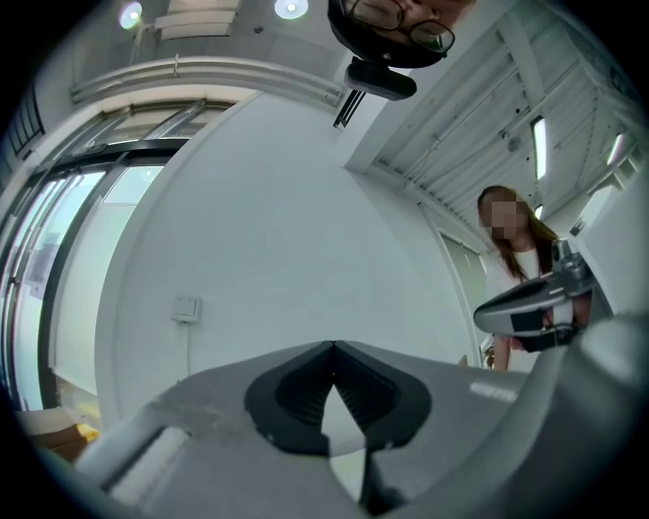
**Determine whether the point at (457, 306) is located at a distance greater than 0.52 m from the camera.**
yes

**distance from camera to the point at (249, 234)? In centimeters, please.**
~57.1 cm

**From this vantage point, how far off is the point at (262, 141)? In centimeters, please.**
~90.0 cm

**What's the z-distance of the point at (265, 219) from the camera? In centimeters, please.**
~63.2 cm

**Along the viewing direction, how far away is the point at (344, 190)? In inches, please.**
~39.8 in

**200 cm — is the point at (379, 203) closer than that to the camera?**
yes

